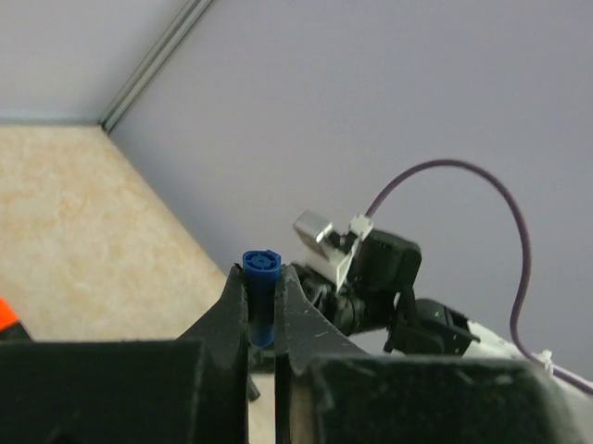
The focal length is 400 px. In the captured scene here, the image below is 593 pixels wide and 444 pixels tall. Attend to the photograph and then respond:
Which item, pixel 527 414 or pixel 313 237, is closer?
pixel 527 414

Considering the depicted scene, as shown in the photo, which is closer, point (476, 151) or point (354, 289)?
point (354, 289)

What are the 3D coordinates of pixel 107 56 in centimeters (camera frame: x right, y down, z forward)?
(-33.9, -29.7, 69.1)

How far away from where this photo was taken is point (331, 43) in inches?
28.49

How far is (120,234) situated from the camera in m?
0.64

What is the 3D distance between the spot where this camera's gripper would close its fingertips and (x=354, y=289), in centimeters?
30.6

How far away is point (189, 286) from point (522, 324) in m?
0.60

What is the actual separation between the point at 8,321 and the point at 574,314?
2.786ft

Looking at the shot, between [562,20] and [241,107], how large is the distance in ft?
1.78

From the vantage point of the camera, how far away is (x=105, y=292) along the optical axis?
21.00 inches

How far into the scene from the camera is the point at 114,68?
0.73m

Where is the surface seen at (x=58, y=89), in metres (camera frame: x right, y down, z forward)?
(-0.411, -0.230, 0.657)

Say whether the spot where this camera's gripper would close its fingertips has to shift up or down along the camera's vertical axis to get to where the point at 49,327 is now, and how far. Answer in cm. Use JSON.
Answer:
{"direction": "down", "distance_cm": 10.3}

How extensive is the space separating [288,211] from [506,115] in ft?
1.36

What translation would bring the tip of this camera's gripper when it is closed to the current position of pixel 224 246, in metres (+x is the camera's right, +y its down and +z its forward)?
(-0.144, 0.033, 0.701)

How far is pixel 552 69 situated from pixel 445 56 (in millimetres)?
161

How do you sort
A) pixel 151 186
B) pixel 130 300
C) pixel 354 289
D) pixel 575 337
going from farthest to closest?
1. pixel 151 186
2. pixel 575 337
3. pixel 130 300
4. pixel 354 289

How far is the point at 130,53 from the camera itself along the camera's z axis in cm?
73.1

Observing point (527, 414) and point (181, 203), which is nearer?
point (527, 414)

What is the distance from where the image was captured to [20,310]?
427 mm

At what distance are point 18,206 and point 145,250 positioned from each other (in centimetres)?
20.0

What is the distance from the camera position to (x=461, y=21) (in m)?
0.67

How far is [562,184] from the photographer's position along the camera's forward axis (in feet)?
2.24

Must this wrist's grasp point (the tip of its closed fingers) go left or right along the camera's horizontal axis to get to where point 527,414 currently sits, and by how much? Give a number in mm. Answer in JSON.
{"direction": "right", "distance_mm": 30}

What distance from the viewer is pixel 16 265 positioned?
1.498 ft

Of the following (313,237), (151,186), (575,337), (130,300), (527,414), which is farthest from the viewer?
(151,186)

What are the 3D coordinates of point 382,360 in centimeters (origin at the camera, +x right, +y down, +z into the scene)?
(0.7, 1.2, 3.5)
